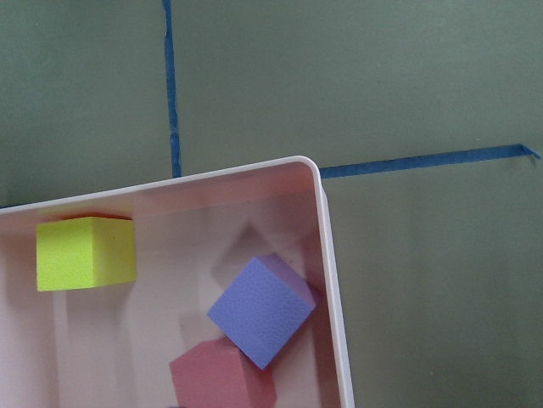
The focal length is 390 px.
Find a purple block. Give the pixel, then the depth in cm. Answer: x=259, y=310, 29.8 cm
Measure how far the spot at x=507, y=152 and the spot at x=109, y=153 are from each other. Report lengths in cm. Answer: 37.8 cm.
